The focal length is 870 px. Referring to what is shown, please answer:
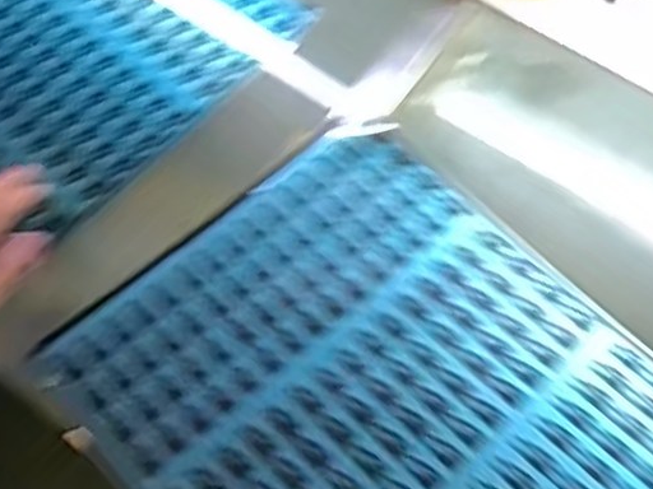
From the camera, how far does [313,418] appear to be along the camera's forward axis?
593 millimetres

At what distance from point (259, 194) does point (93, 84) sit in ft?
0.59

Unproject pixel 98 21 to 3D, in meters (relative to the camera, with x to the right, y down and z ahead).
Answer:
(-0.203, -0.199, 0.754)

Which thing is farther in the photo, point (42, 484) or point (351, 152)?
point (42, 484)

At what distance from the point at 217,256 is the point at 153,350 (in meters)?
0.09

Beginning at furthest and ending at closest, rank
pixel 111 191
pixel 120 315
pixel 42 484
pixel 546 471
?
pixel 42 484
pixel 111 191
pixel 120 315
pixel 546 471

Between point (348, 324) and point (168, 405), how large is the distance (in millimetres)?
138

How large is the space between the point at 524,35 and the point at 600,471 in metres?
0.38

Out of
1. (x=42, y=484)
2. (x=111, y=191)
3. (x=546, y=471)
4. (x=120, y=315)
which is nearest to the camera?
(x=546, y=471)

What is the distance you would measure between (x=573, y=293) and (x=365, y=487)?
0.22 meters

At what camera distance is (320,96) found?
2.429ft

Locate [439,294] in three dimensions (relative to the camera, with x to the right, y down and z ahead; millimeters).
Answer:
(84, 37, 653)

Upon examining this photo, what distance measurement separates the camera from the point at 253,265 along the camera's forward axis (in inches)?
26.01

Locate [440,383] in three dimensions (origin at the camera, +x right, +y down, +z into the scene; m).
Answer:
(0.079, 0.096, 0.614)

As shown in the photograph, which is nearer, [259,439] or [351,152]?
[259,439]

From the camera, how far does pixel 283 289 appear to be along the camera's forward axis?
2.130 ft

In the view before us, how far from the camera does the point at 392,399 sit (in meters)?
0.61

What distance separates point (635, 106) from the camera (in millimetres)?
750

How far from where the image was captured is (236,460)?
22.65 inches

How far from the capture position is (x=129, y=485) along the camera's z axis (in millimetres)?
564

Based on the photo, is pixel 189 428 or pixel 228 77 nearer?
pixel 189 428

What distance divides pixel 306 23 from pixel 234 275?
0.25 metres

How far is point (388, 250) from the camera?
67.0 centimetres
